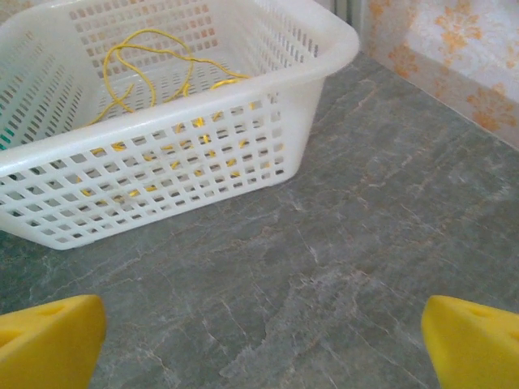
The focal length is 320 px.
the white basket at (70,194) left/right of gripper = left
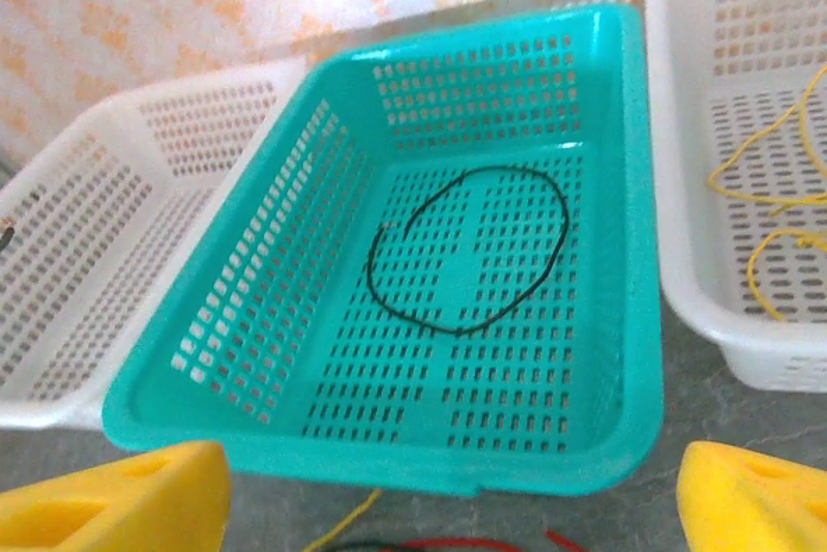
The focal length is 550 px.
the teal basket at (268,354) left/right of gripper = left
